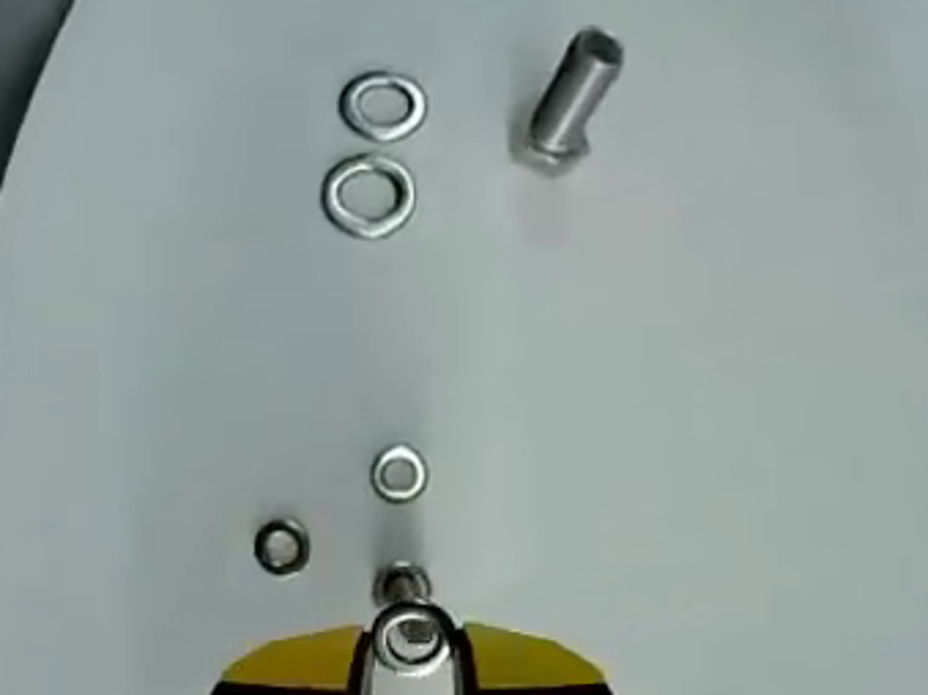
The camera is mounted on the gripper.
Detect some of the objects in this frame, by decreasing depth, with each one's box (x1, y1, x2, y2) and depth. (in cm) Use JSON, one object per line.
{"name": "silver metal washer", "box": [339, 71, 427, 145], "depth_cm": 22.5}
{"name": "silver metal washer", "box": [323, 153, 416, 241], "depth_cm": 21.4}
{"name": "silver metal bolt", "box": [520, 27, 624, 172], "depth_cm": 20.9}
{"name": "silver metal washer", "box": [370, 443, 427, 503], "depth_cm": 20.1}
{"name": "silver metal washer", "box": [252, 520, 312, 577], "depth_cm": 19.2}

